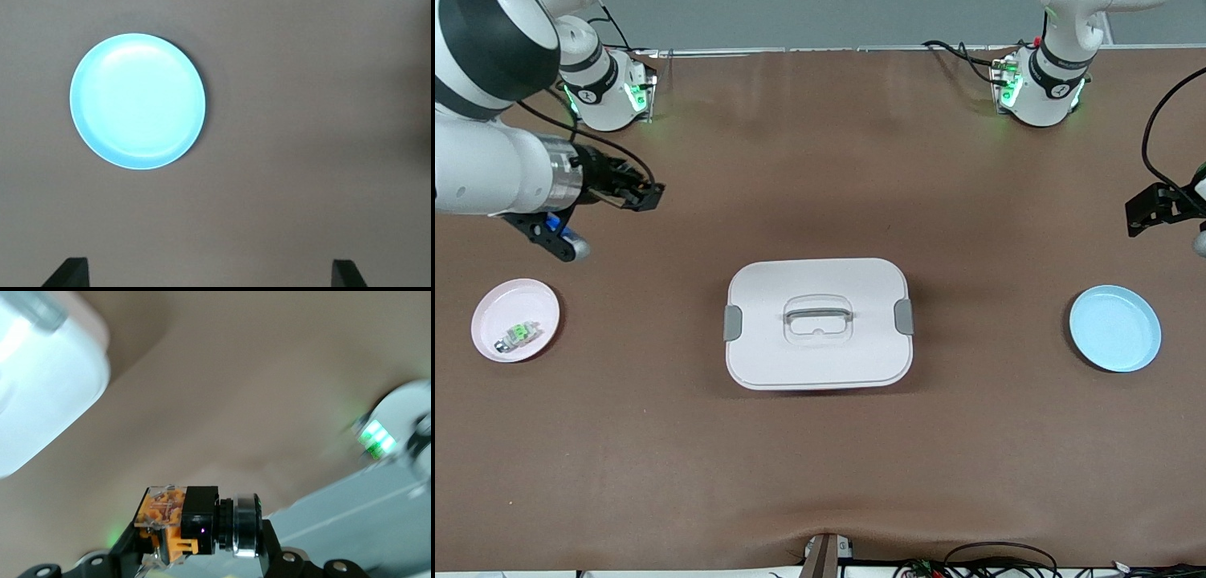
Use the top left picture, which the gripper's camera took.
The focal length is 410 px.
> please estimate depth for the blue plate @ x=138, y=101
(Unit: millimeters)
It's roughly 563 mm from the lens.
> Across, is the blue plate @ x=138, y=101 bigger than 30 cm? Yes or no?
no
